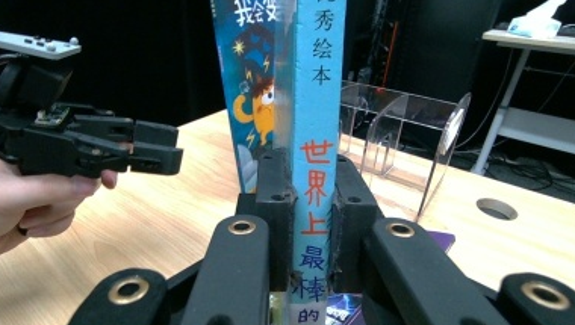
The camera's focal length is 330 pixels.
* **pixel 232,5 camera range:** 37.3 centimeters
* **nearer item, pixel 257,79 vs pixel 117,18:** pixel 257,79
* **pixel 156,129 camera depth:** 30.5 centimeters
